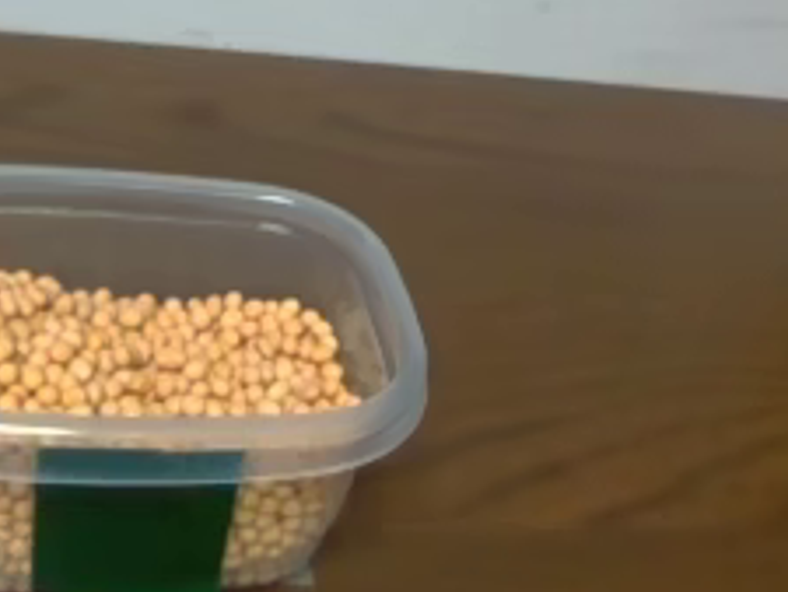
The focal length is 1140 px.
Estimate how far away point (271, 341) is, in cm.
33.2
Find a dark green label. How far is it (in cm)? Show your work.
Location: (127, 555)
Edge pixels: (38, 528), (227, 536)
Apparent span = √((227 - 38)² + (536 - 528)²) = 189 px
Actual span ≈ 4.5 cm
Depth = focal length × actual span / apparent span = 1140 × 4.5 / 189 = 27.1 cm
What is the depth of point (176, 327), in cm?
33.2
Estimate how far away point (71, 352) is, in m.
0.306
